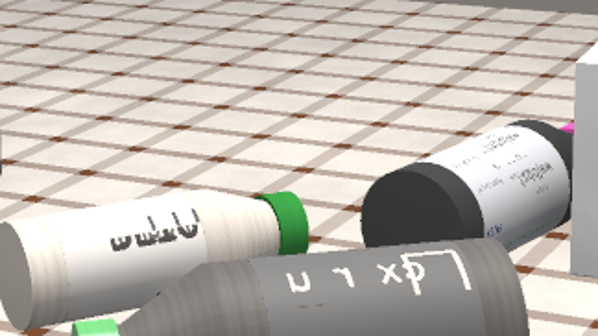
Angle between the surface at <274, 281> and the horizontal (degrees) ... 23
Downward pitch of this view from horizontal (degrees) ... 16
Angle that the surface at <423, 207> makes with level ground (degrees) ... 90
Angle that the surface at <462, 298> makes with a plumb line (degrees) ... 42
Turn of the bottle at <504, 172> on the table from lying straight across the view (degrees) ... 53
